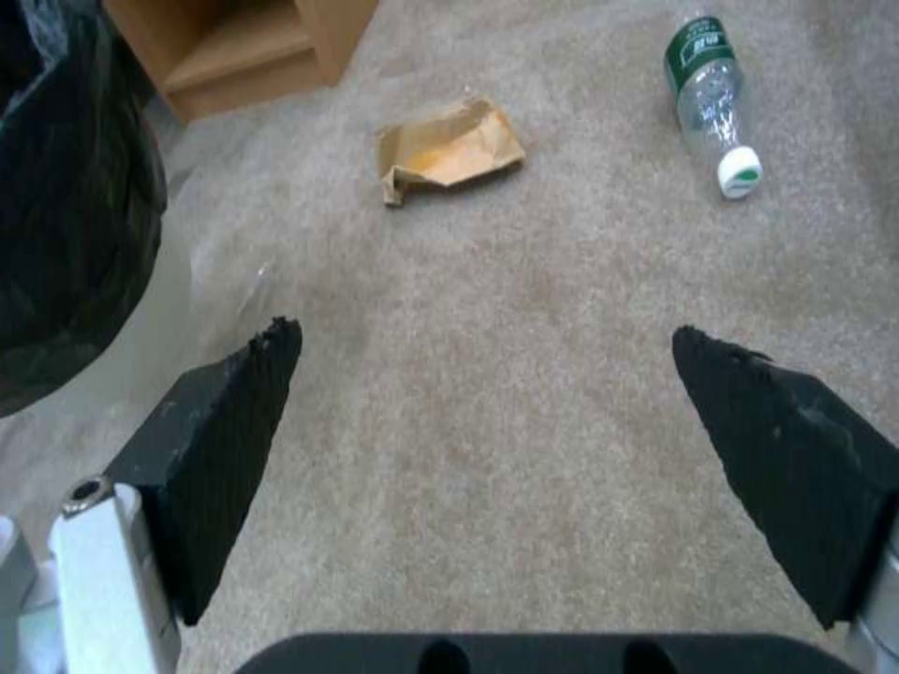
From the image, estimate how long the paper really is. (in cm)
Around 16.0 centimeters
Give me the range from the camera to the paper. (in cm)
Around 52.4 centimeters
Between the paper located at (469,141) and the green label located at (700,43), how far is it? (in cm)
Around 24.1 centimeters
